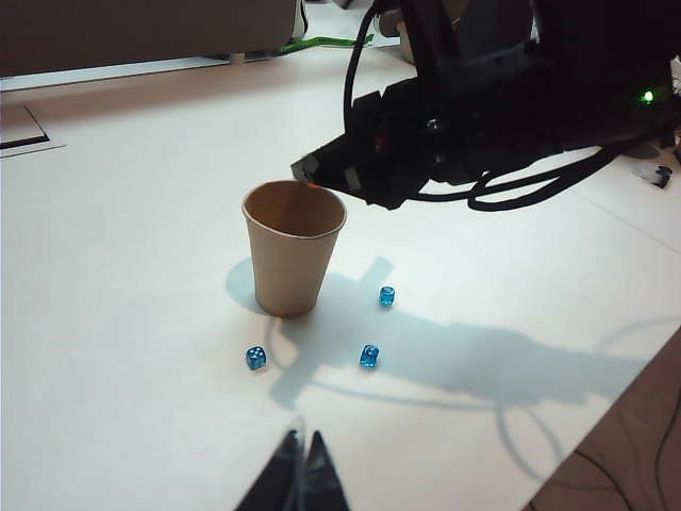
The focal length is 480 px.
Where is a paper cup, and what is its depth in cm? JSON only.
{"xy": [294, 217], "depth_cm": 39.4}
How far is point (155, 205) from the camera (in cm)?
47.3
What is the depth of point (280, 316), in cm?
39.2
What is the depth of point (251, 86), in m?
0.718
